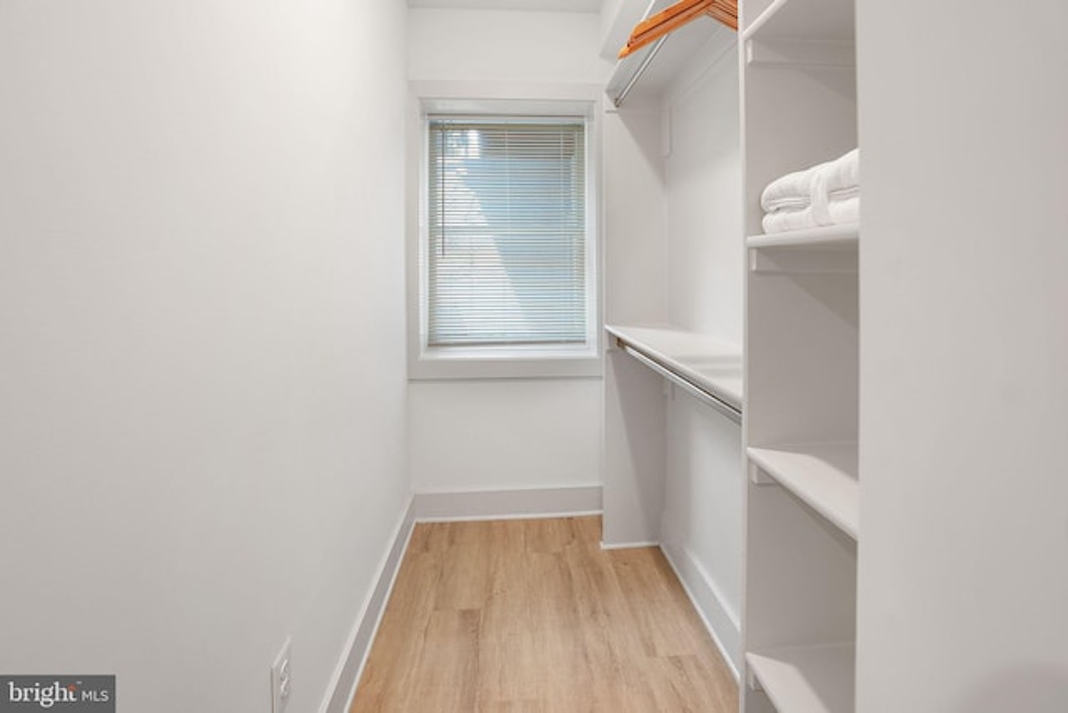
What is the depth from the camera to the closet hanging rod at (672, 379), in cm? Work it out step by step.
Edges: (614, 341), (741, 419)
Real size across the view ≈ 36.3 cm
Apparent size = √((741 - 614)² + (419 - 341)²) = 149 px
Focal length ≈ 580 px
Distance = focal length · real size / apparent size = 580 · 36.3 / 149 = 141.3 cm
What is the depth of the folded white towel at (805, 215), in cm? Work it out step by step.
Edges: (761, 223), (859, 209)
Real size across the view ≈ 14.8 cm
Apparent size = √((859 - 761)² + (223 - 209)²) = 99 px
Distance = focal length · real size / apparent size = 580 · 14.8 / 99 = 86.7 cm
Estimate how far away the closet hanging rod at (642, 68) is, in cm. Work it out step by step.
Edges: (664, 36), (614, 107)
Real size across the view ≈ 31.3 cm
Apparent size = √((664 - 614)² + (107 - 36)²) = 87 px
Distance = focal length · real size / apparent size = 580 · 31.3 / 87 = 208.7 cm
